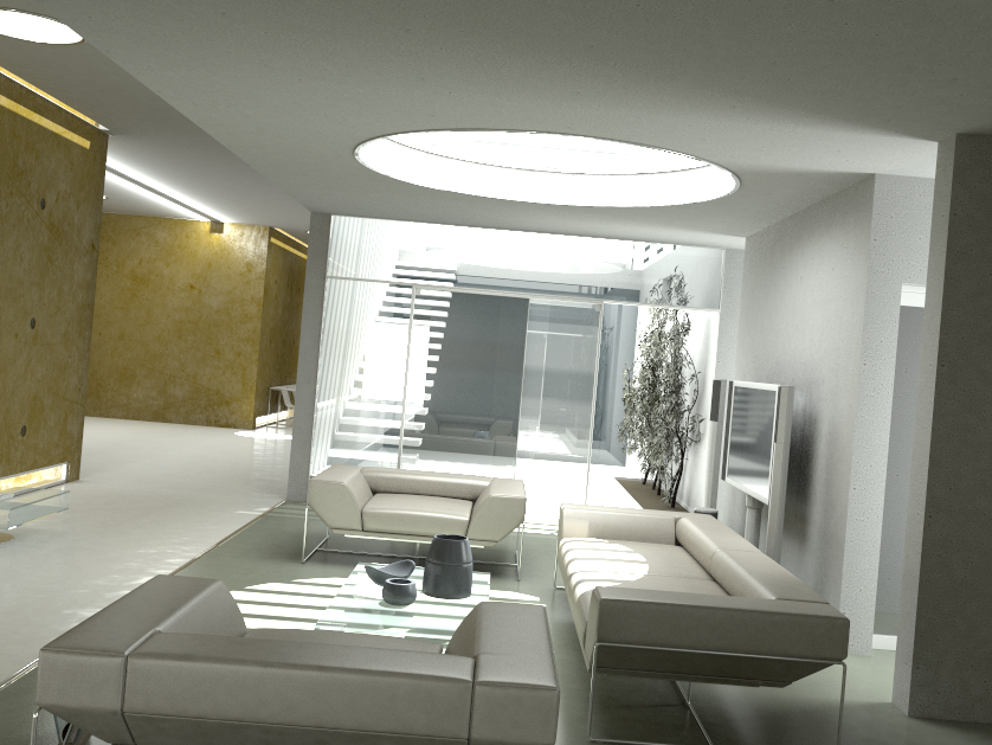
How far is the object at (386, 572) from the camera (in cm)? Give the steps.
Endpoints: (366, 573), (415, 567)
Real span ≈ 26.9 cm
Apparent span = √((415 - 366)² + (573 - 567)²) = 49 px
Focal length ≈ 1050 px
Distance = focal length × real span / apparent span = 1050 × 26.9 / 49 = 576.4 cm
